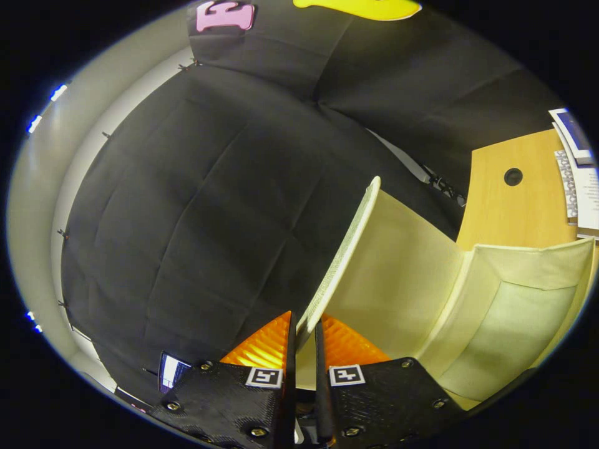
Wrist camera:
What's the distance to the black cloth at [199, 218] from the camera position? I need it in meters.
about 0.667m
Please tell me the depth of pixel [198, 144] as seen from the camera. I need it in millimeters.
about 669mm
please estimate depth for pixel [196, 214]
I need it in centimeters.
about 66.4cm
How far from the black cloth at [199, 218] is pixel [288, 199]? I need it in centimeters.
about 32.6cm
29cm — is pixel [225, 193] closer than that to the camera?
no
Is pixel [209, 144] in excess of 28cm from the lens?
yes
